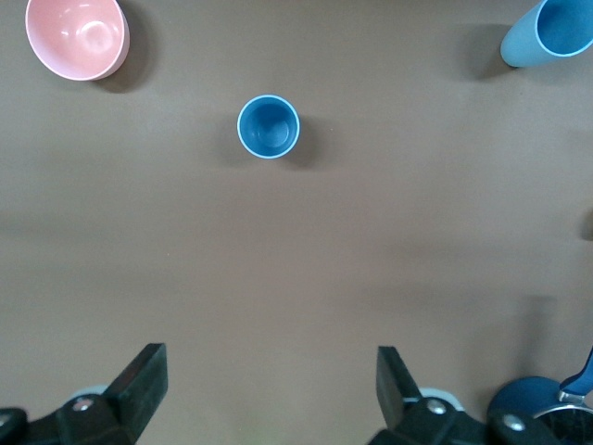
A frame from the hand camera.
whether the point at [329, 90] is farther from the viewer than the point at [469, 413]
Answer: no
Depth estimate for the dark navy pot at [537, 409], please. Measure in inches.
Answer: 21.8 inches
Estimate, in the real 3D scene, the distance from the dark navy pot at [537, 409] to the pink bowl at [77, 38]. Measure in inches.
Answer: 35.4 inches
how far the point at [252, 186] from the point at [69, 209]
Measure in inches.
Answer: 12.2 inches
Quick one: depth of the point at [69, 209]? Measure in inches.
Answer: 23.3 inches
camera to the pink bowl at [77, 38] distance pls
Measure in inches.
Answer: 20.7 inches
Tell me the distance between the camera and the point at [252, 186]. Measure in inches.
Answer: 22.7 inches
